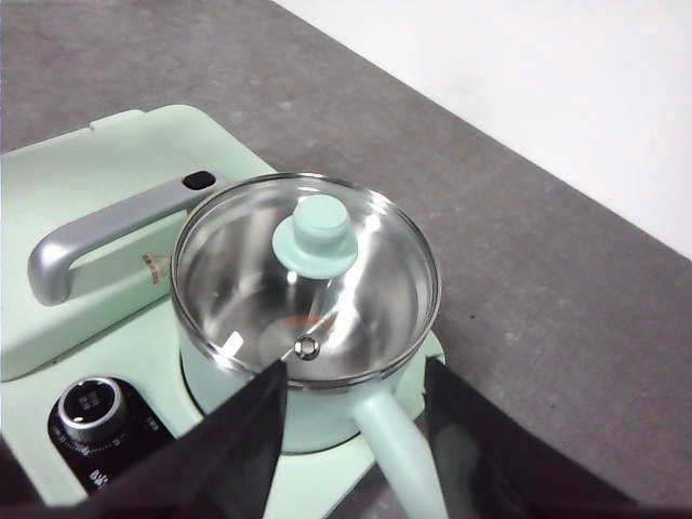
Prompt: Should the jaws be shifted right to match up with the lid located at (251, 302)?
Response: No.

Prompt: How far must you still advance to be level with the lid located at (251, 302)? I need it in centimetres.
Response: 18.9

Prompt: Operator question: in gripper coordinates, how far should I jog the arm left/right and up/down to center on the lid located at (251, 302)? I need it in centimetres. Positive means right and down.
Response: -7.0, 7.4

